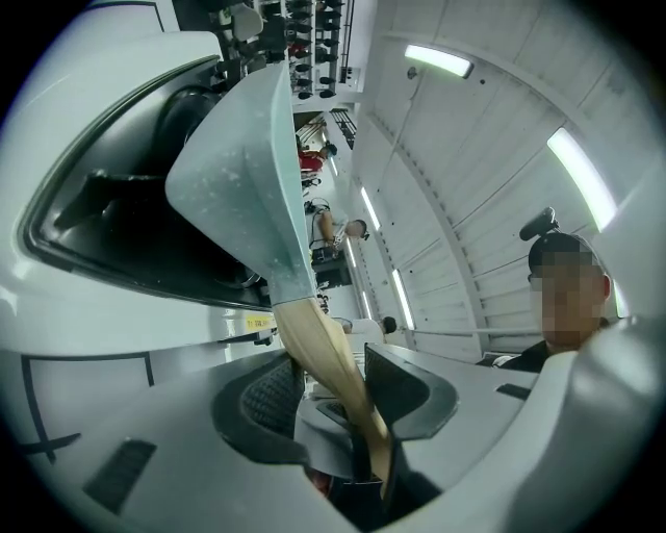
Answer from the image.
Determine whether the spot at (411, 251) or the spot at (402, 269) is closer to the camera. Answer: spot at (411, 251)
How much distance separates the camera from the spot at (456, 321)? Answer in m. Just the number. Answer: 2.12
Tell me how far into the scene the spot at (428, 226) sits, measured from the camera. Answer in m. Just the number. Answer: 2.43
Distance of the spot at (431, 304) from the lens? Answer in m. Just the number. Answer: 2.71
